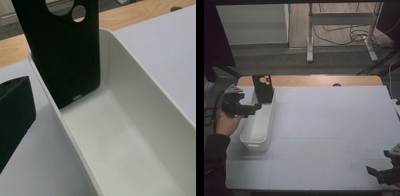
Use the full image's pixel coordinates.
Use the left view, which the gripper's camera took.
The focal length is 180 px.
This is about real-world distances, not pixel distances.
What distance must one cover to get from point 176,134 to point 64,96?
0.478 ft

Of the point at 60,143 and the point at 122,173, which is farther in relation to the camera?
the point at 60,143

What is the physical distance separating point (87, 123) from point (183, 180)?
0.427ft

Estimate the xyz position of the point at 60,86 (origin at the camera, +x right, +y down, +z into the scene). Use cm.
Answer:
(-4.6, -1.5, 22.3)

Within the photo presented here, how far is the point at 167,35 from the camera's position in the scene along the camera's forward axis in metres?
0.358

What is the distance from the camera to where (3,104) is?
69 millimetres

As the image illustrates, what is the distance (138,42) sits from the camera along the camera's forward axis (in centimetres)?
34.1

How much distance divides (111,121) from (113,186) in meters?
0.081

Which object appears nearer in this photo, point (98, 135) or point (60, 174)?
point (60, 174)

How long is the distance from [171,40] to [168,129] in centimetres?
24.4

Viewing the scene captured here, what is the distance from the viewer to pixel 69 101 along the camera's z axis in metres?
0.252

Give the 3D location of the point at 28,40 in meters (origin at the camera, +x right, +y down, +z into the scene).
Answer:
(-0.064, -0.053, 0.167)

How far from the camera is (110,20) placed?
1.362 feet

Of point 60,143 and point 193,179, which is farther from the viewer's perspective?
point 60,143

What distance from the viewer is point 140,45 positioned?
1.108 feet

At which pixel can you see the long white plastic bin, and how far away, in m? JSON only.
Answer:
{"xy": [134, 138], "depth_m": 0.228}

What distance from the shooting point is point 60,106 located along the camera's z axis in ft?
0.810

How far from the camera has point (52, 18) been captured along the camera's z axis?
0.544 feet
